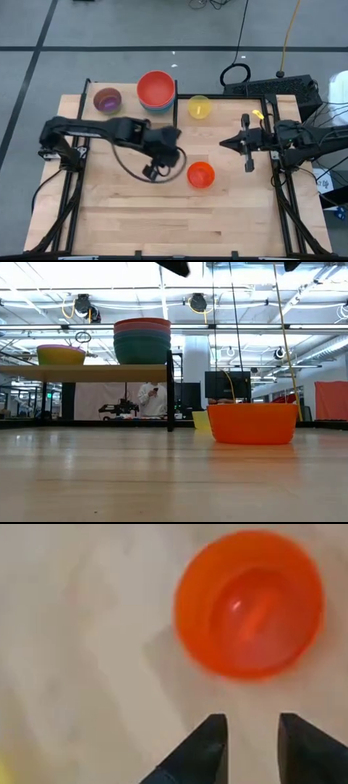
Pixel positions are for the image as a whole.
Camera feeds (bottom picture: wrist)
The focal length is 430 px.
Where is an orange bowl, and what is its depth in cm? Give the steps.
Pixel: (249, 603)
Opposite edges: (198, 661), (301, 548)
Size in the image = √((301 − 198)² + (661 − 548)²) = 153 px
Actual size ≈ 13.0 cm
Depth = focal length × actual size ÷ size in the image = 430 × 13.0 ÷ 153 = 36.5 cm
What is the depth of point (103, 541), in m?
0.431
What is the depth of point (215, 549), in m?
0.366
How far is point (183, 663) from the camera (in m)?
0.387
